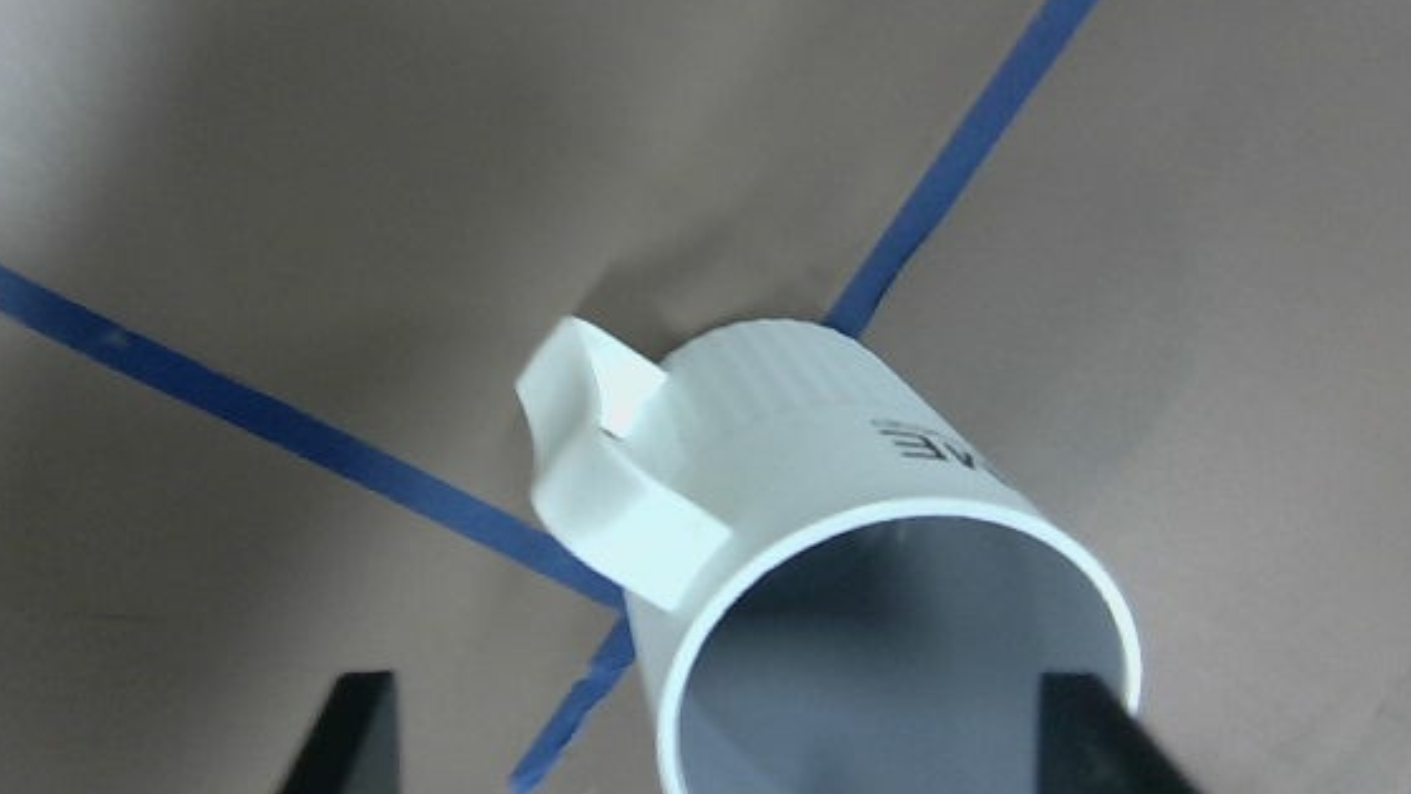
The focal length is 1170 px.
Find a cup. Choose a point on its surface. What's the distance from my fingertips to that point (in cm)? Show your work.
Where the fingertips would meet: pixel (709, 713), depth: about 16.0 cm
Cup: pixel (901, 686), depth: about 25.0 cm
Forward = object depth - fingertip depth = 25.0 - 16.0 = 9.0 cm
Right of the fingertips: about 4.8 cm
Down from the fingertips: about 2.6 cm
Total distance = sqrt(forward^2 + right^2 + down^2) = sqrt(9.0^2 + 4.8^2 + 2.6^2) = 10.5 cm
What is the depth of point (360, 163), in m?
0.251
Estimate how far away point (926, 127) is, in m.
0.264
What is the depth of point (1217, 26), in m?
0.266
